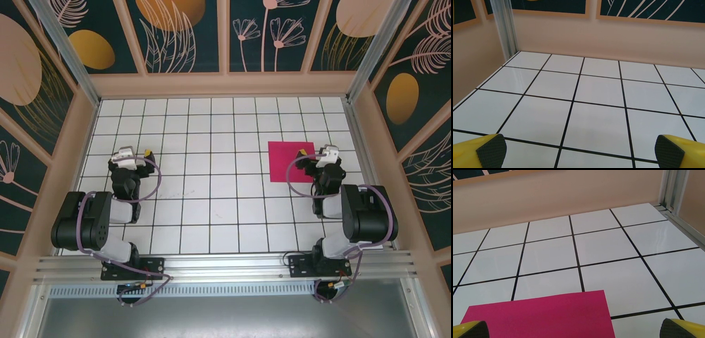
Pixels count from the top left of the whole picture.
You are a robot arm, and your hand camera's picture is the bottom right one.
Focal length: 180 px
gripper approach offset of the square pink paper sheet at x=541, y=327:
0.09m
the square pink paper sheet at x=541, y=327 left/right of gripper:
left
